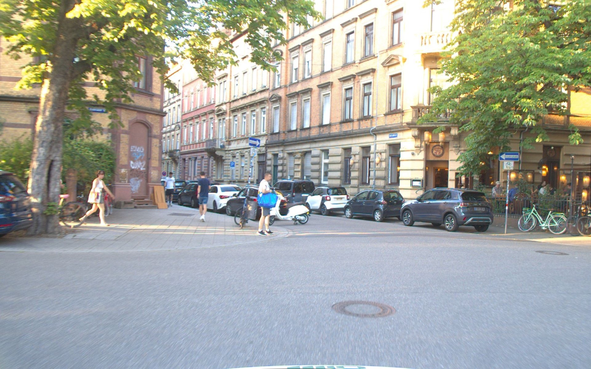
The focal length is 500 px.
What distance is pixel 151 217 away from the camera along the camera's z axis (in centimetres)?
1900

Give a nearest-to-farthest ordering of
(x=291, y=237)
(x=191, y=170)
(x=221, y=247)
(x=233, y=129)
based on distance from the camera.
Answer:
(x=221, y=247), (x=291, y=237), (x=233, y=129), (x=191, y=170)

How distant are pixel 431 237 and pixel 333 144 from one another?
60.1 ft

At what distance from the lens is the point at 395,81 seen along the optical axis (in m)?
28.2

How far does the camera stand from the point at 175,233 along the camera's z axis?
47.5ft

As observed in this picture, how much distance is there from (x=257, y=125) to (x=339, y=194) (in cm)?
1929

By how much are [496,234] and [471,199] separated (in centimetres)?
151

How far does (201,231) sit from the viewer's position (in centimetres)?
1542

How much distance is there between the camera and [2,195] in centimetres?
1076

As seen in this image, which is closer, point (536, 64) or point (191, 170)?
point (536, 64)

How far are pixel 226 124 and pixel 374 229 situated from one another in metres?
35.0

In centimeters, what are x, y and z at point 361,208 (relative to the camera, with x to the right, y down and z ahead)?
(301, 125, 2446)

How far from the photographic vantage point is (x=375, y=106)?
29.3 m

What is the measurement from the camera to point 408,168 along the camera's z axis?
26.3m

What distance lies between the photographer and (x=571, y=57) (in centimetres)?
1411

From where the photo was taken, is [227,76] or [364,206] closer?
[364,206]

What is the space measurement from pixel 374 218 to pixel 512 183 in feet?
22.6

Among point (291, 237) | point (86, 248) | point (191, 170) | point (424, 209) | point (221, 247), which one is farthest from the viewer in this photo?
point (191, 170)

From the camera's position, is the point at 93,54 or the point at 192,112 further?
the point at 192,112

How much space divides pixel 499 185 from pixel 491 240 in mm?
11117

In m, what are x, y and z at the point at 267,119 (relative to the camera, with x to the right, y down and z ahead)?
(-2.78, -5.03, 42.46)

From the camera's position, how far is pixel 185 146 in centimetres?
6379

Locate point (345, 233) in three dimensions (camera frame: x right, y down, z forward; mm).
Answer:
(1464, 1627, 16168)
